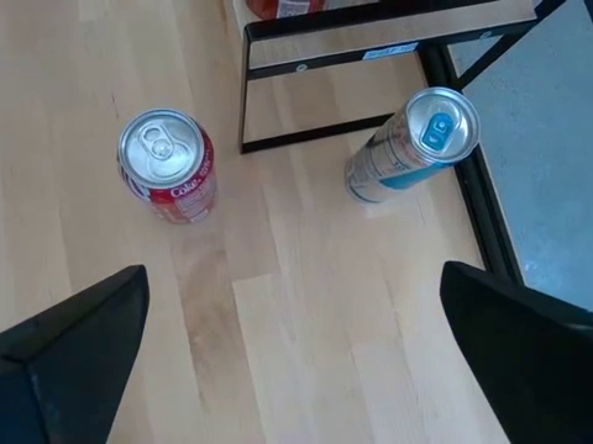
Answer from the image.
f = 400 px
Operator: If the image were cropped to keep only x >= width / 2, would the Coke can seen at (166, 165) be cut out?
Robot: yes
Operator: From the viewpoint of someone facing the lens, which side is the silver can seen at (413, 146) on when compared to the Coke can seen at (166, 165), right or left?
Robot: left
